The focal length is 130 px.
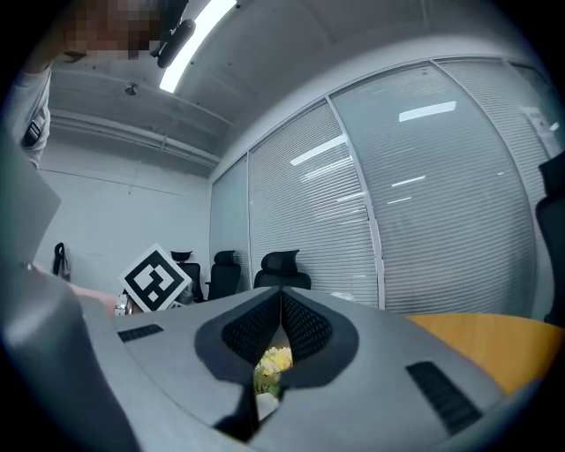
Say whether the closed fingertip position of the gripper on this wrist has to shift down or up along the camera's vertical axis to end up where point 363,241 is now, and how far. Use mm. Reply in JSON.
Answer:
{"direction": "down", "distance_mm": 52}

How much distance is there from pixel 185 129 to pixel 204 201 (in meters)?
1.434

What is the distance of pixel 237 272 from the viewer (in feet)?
3.900

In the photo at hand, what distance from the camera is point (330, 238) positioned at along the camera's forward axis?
798 mm

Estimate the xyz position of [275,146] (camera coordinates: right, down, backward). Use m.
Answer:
(-0.063, -0.753, -1.216)

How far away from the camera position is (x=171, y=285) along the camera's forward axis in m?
0.111

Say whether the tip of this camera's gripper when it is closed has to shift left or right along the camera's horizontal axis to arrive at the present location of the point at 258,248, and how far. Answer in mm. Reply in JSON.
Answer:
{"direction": "left", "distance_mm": 213}

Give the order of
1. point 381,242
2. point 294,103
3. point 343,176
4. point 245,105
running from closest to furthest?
1. point 381,242
2. point 343,176
3. point 294,103
4. point 245,105

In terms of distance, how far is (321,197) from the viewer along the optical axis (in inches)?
34.00

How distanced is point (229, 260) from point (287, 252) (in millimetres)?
738

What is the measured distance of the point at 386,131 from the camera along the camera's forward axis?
0.603 metres

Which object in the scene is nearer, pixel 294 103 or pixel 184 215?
pixel 294 103

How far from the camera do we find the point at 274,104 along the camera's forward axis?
130.4cm

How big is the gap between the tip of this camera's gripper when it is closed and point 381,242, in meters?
0.738

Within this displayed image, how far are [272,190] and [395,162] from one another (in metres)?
0.933

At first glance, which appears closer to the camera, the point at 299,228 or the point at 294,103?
the point at 299,228

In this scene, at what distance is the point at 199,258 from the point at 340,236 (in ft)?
6.545

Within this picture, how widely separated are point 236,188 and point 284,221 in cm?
88.7

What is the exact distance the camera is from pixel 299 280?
70.9 centimetres

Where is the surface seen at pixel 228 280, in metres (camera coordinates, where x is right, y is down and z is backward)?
(-0.535, 0.570, -1.205)

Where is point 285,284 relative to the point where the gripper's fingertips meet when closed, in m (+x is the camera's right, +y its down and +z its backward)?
(0.028, 0.326, -0.662)

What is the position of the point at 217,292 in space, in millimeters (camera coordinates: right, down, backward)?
(-673, 729, -1214)

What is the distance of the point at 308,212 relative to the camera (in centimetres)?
91.5

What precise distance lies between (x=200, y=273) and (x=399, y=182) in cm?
244.5

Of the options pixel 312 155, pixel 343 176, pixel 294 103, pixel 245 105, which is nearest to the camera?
pixel 343 176

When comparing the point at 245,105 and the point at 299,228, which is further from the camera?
the point at 245,105

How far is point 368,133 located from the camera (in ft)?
2.224
